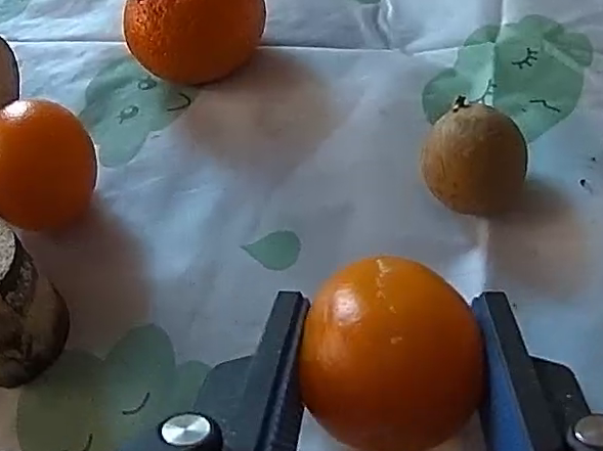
With respect to the small orange at x=391, y=360, the big orange at x=33, y=151 is positioned to the left in the frame.
Left/right direction to push the big orange at x=33, y=151 to the small brown fruit at x=471, y=161: right.
toward the small orange at x=391, y=360, the camera-relative depth direction for the big orange at x=33, y=151: closer
